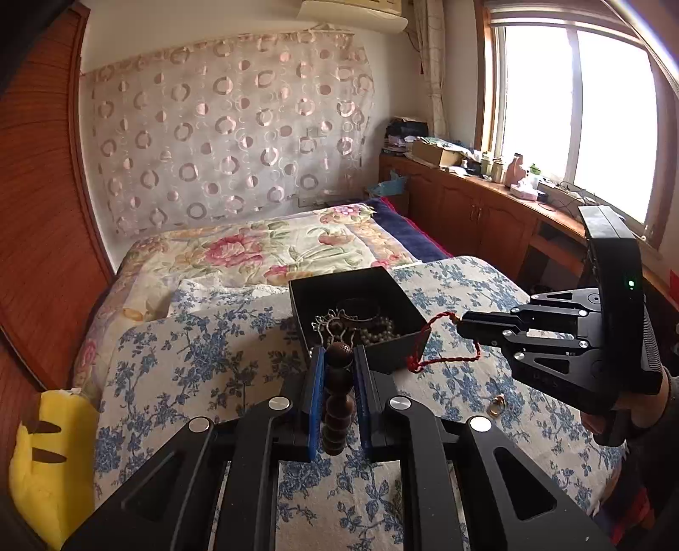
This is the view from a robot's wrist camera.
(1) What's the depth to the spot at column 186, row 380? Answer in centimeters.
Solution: 25.6 cm
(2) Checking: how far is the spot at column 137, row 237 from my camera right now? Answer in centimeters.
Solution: 162.7 cm
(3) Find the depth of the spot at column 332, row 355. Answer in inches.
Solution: 4.6 in
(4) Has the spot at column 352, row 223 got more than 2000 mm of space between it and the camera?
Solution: nope
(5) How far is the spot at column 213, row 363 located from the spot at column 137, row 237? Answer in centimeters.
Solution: 207.2 cm
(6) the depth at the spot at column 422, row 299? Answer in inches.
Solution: 15.2 in
